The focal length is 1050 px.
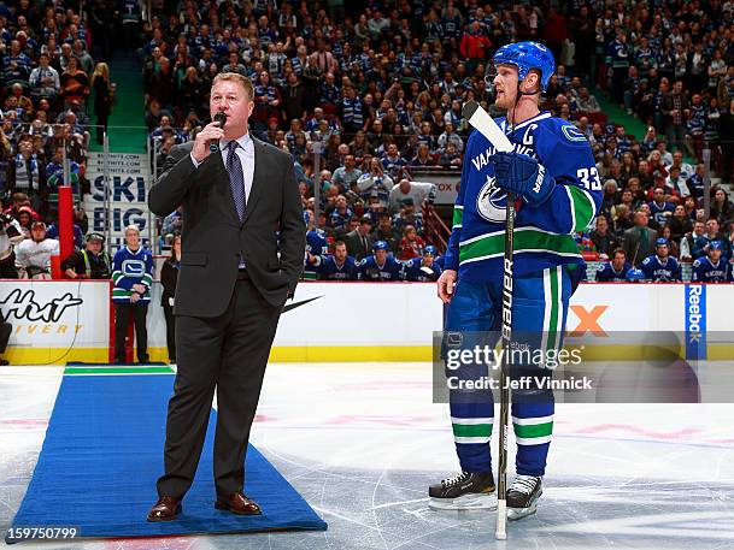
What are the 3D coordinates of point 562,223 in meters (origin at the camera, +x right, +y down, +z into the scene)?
(0.78, -0.21, 4.20)

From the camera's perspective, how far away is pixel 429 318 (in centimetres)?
1281

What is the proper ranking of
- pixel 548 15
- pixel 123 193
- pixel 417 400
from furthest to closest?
pixel 548 15 > pixel 123 193 > pixel 417 400

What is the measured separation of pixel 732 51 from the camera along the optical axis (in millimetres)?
20926

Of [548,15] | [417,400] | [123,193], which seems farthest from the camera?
[548,15]

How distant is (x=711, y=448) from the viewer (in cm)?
619

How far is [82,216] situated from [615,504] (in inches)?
382

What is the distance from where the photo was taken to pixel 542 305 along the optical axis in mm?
4282

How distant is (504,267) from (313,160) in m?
9.29

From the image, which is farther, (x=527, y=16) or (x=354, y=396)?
(x=527, y=16)

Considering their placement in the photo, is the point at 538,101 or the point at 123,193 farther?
the point at 123,193

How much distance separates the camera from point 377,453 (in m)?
6.00

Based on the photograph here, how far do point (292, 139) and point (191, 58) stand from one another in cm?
498

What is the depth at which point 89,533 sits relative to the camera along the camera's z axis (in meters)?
3.80

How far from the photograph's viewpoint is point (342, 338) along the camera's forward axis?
1262cm

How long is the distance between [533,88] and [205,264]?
1.53 m

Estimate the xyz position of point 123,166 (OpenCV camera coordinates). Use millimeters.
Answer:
(-2946, -1313, 12678)

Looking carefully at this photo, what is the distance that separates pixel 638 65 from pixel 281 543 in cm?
1920

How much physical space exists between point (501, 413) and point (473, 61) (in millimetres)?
16715

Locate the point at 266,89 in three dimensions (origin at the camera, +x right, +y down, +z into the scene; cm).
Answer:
(-163, -303, 1708)

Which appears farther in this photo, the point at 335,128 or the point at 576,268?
the point at 335,128

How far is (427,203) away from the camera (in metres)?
14.0

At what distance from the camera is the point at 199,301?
159 inches
